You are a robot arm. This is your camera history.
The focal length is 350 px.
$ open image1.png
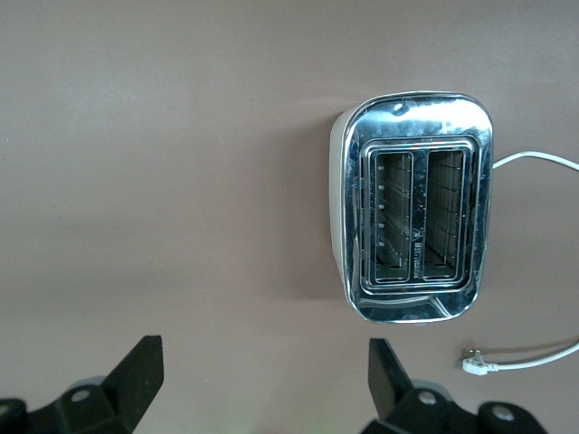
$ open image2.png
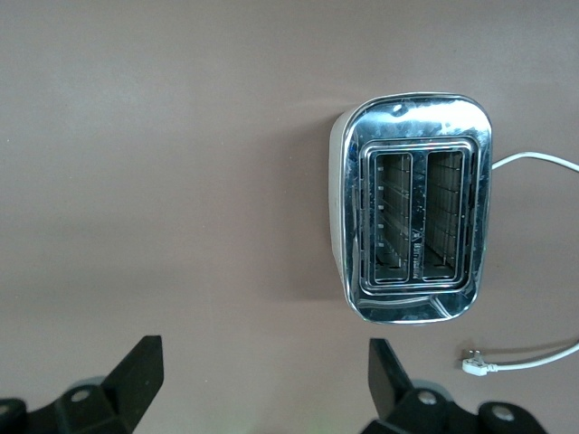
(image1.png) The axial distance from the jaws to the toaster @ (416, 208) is 0.202m.
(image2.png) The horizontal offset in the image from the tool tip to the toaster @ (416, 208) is 0.142m right.
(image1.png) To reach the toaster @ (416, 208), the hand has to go right.
